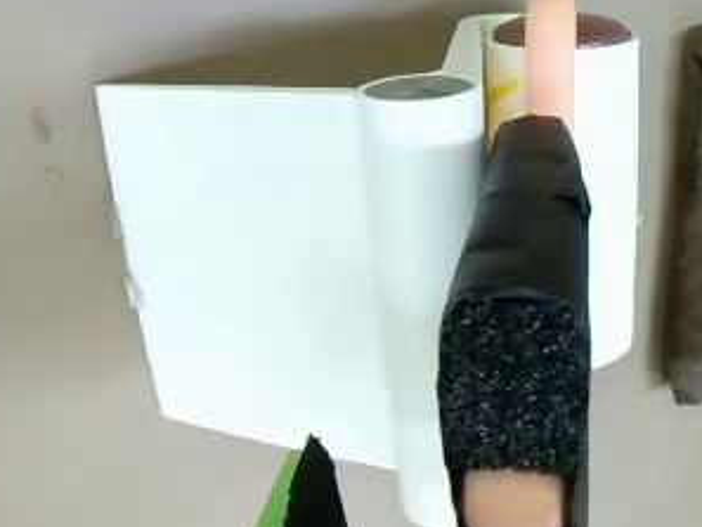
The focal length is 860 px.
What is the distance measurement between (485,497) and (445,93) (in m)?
0.079

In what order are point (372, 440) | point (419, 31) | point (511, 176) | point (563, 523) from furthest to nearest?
1. point (419, 31)
2. point (372, 440)
3. point (511, 176)
4. point (563, 523)

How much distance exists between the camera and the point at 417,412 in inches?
7.59

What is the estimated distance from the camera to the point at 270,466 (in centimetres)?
29.0

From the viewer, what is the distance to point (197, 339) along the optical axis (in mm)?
241

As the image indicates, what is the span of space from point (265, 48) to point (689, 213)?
183 millimetres

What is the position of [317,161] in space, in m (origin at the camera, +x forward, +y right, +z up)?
(0.197, -0.008, 0.023)

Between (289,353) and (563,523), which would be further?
(289,353)

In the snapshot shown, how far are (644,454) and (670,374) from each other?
4.7 centimetres

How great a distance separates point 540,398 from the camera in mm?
115

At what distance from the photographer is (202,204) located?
22.0 cm

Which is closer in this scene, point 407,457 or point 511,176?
point 511,176

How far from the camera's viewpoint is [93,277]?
24.3 cm

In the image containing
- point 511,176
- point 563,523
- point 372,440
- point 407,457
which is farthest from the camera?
point 372,440

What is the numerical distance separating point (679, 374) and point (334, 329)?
0.196 meters

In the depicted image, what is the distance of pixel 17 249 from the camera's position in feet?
0.760

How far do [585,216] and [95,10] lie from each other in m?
0.147

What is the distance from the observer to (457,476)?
125 mm

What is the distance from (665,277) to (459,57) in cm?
15.3

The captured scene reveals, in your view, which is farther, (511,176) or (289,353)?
(289,353)

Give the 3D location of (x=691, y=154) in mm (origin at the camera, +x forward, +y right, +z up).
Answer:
(325, 137, 43)

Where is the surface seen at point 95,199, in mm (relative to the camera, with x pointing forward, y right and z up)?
(236, -73, 17)

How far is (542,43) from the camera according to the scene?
203mm
